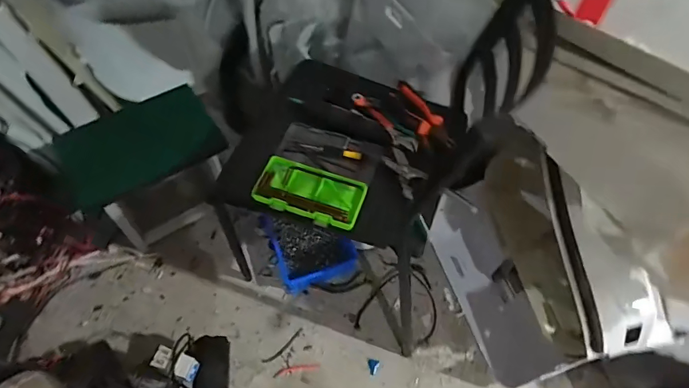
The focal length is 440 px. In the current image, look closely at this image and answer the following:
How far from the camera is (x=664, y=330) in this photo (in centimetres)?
79.7

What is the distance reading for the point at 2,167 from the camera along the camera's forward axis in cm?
113.0

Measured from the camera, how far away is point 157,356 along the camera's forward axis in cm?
79.5

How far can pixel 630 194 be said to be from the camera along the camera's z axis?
0.665m

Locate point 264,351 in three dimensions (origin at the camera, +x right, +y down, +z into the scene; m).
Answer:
(-0.197, 0.388, 1.089)

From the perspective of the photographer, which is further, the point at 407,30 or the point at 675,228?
the point at 407,30

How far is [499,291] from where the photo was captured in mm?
1168

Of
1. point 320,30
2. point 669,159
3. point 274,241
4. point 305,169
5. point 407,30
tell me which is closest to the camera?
point 669,159

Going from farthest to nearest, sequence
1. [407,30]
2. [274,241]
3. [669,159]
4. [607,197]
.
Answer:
[274,241]
[407,30]
[607,197]
[669,159]

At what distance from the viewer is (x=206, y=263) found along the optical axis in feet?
3.906

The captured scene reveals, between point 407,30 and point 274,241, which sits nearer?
point 407,30

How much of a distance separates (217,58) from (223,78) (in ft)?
0.263

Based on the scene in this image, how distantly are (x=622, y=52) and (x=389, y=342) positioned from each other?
810mm

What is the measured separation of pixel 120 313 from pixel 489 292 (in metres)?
0.944

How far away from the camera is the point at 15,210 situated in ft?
3.679

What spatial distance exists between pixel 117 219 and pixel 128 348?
12.65 inches

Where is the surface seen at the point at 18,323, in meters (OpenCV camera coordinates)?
(-0.805, 0.319, 1.089)

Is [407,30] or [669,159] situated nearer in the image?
[669,159]

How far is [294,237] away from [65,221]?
2.031 ft

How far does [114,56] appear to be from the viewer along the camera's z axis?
4.253 feet

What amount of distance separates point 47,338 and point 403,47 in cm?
114.2

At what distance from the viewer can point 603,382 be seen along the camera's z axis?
1085mm

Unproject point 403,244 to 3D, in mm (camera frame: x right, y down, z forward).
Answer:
(103, 87, 768)
